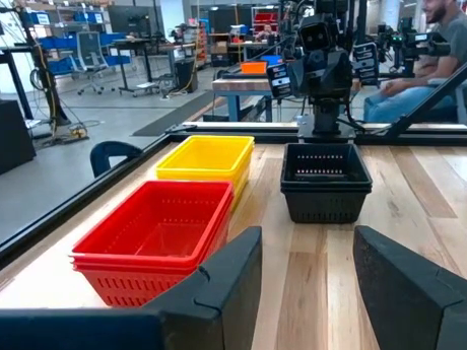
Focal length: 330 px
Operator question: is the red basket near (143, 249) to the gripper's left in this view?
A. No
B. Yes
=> B. Yes
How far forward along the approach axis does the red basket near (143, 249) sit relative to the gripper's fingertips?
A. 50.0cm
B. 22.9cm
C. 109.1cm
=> B. 22.9cm
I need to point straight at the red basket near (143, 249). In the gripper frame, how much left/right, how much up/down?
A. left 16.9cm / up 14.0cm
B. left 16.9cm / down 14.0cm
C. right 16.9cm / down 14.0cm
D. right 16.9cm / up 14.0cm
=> B. left 16.9cm / down 14.0cm
